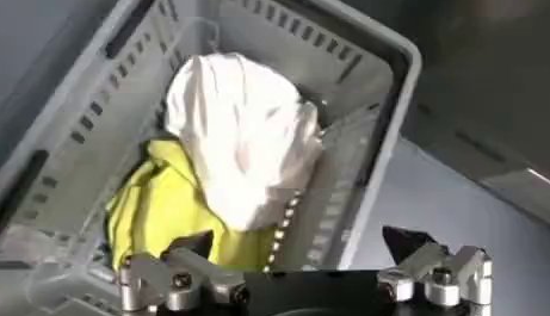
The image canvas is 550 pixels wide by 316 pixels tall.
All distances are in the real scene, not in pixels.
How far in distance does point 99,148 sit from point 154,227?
112 mm

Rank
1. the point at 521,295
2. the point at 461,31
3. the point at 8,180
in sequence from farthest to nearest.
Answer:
the point at 521,295, the point at 461,31, the point at 8,180

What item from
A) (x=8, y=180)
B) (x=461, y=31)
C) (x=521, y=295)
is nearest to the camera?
(x=8, y=180)

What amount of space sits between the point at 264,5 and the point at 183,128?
180 mm

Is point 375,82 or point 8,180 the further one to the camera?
point 375,82

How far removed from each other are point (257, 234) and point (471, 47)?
0.333m

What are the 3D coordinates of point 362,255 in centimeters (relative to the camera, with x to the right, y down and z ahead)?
(12.8, 14.3, 57.9)

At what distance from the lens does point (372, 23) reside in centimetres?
41.1

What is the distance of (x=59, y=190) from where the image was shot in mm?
389

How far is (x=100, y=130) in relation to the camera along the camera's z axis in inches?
16.35

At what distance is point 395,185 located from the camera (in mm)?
614

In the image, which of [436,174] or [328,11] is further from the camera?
[436,174]

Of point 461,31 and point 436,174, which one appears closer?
point 461,31

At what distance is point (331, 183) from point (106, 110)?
0.251 meters

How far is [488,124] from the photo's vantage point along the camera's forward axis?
0.503 meters

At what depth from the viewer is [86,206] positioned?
459 mm

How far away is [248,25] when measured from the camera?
1.556 ft

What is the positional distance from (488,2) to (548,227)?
1.461 feet

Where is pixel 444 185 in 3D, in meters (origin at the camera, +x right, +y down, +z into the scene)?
(0.273, 0.044, 0.627)

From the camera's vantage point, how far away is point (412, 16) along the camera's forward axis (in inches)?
27.25

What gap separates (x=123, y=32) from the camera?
375mm

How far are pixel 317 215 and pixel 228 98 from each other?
17.4cm

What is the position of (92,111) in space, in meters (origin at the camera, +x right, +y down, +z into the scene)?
(-0.177, -0.045, 0.384)
